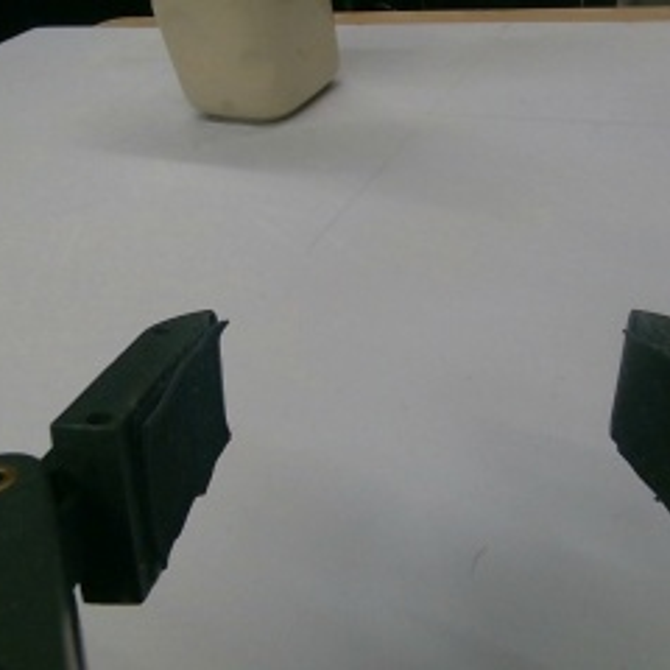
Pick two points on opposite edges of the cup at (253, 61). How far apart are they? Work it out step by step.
True size: about 9.6 cm
Endpoints: (174, 61), (339, 61)
Size in pixels = 339 - 174 = 165 px
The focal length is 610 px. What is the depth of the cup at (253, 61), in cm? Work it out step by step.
Distance from the camera = focal length * true size / size in pixels = 610 * 9.6 / 165 = 35.5 cm
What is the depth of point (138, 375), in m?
0.08
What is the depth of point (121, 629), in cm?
14.4
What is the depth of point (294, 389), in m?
0.19
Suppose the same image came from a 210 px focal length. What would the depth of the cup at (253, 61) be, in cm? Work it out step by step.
Distance from the camera = focal length * true size / size in pixels = 210 * 9.6 / 165 = 12.2 cm
